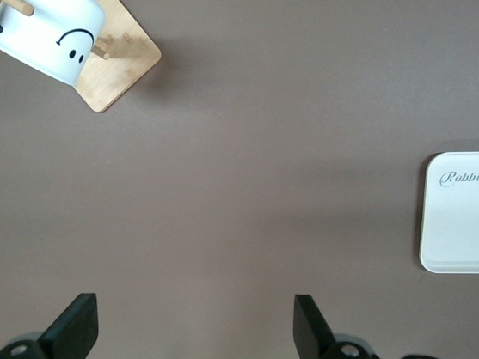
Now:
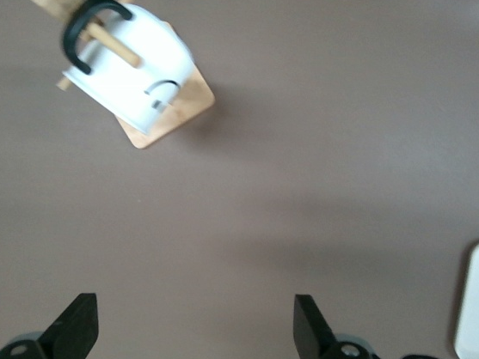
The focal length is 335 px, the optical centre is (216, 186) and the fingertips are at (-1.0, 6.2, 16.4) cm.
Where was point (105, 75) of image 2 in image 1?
[16, 31]
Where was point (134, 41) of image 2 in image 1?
out of view
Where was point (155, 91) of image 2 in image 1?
[65, 41]
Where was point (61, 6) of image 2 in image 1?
out of view
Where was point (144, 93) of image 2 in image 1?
[56, 43]
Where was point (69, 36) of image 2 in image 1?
out of view
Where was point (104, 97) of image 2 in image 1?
[24, 55]
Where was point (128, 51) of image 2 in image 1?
[19, 0]
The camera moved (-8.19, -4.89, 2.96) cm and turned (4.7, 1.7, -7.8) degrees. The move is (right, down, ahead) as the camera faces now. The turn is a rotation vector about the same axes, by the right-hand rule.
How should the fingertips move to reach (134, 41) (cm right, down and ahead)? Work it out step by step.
Same point in image 1: out of view, so can't triangulate
Depth ≈ 27.8 cm
Right of the camera ≈ -6.9 cm
Down from the camera ≈ -12.2 cm
Offset = (right, down, depth) − fingertips = (-6.9, -12.2, 27.8) − (-1.0, 6.2, 16.4) = (-5.9, -18.4, 11.4) cm
Between the fingers? no
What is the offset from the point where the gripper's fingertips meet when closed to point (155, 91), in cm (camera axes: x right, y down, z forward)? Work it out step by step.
Same point in image 1: (65, 41)
Lens distortion: small
Without the rotation = (65, 41) rotated by (-4.7, -1.7, 7.8) degrees = (77, 52)
Shift in x = 77 − 155 = -78 px
Pixels from centre = 77 − 216 = -139 px
Depth = (focal length × move right − pixels from centre × move ahead) ÷ shift = (335 × (-8.19) − (-139) × 2.96) ÷ (-78) = (-2743.65 − (-411.44)) ÷ (-78) = -2332.21 ÷ (-78) = 29.9 cm
Right of the camera = (x − centre x) × depth ÷ focal length = (155 − 216) × 29.9 ÷ 335 = -5.4 cm
Down from the camera = (y − centre y) × depth ÷ focal length = (91 − 186) × 29.9 ÷ 335 = -8.5 cm
Offset = (right, down, depth) − fingertips = (-5.4, -8.5, 29.9) − (-1.0, 6.2, 16.4) = (-4.4, -14.7, 13.5) cm
Between the fingers? no
